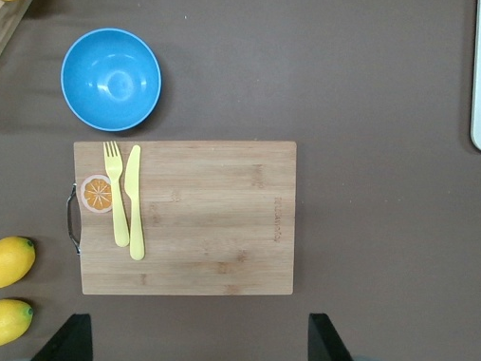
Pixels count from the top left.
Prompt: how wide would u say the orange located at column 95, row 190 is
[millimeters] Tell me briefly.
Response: Looks like 45mm.

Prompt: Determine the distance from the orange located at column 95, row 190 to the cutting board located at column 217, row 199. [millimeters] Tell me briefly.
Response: ~184mm

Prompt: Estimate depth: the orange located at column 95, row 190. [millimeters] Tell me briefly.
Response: That's 550mm.

